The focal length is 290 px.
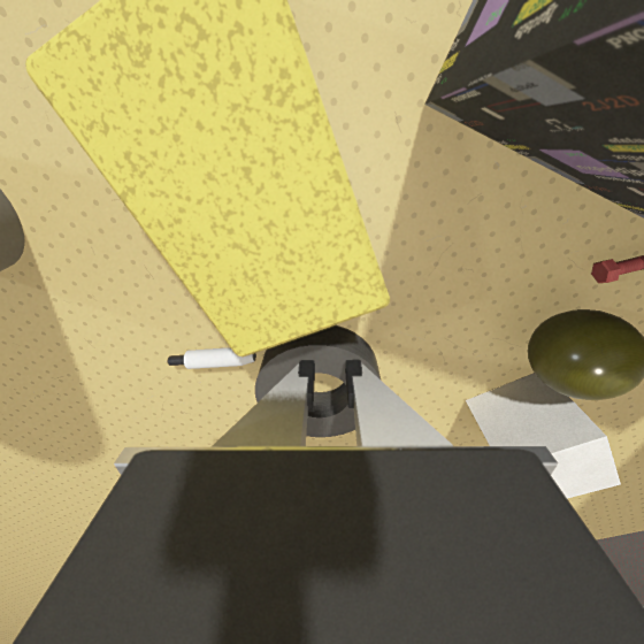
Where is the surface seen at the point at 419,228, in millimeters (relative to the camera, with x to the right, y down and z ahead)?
(41, -39, 119)

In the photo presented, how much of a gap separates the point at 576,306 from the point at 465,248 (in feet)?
0.218

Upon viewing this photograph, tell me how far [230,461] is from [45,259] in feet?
0.442

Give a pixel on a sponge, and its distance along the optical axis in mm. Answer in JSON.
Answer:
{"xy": [220, 158], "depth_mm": 72}

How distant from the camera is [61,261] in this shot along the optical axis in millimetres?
130

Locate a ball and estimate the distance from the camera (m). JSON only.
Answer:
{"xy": [588, 354], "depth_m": 0.111}

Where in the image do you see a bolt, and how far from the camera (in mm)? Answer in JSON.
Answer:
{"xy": [612, 269], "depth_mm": 118}

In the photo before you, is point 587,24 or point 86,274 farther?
point 86,274

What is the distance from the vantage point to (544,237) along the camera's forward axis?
120mm

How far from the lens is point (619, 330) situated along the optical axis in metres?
0.111

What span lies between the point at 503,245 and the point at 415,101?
0.067m

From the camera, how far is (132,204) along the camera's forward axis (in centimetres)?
7.8

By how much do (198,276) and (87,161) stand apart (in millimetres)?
71

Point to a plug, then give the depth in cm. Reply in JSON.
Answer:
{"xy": [209, 359], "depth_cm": 14.7}

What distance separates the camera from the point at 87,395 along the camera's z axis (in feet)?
0.576

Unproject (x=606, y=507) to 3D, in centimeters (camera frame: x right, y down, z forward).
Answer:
(23.3, 15.2, 23.3)

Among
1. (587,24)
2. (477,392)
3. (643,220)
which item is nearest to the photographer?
(587,24)

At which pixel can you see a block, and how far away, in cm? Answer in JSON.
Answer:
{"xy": [549, 426], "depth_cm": 13.6}

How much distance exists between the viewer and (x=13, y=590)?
370 mm

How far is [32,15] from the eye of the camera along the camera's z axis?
88mm

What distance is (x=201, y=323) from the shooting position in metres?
0.146
